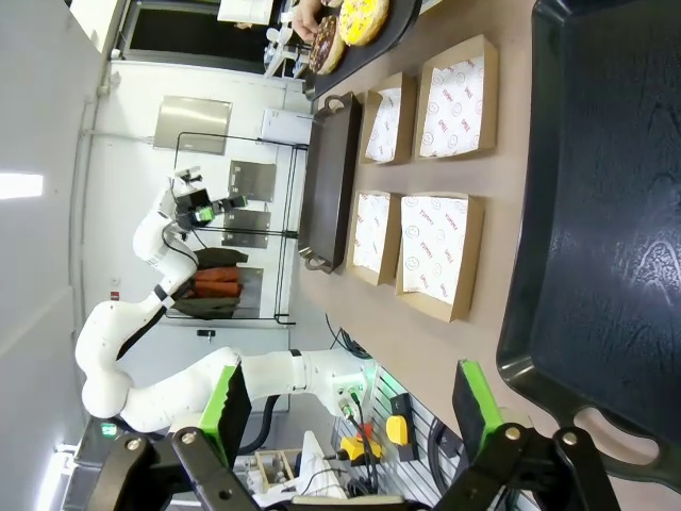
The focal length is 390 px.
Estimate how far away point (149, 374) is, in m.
3.926
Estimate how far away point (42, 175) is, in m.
2.385
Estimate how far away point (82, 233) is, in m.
3.443
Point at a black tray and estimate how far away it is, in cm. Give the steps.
Location: (334, 138)
Opposite edges: (318, 270), (339, 97)
Apparent size = √((339 − 318)² + (270 − 97)²) = 174 px
Real size ≈ 41.3 cm
Distance from the camera = focal length × real size / apparent size = 390 × 41.3 / 174 = 92.6 cm
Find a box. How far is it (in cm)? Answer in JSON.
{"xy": [452, 132], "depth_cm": 46.8}
